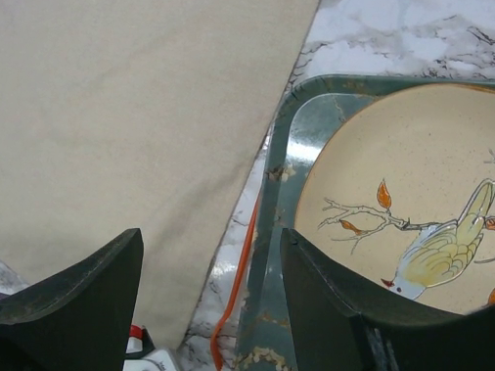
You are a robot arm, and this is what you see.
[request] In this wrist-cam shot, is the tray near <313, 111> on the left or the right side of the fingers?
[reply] right
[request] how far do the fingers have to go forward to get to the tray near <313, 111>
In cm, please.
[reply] 17.6 cm
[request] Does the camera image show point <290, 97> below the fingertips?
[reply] no
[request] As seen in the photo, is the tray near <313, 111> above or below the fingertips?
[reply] above
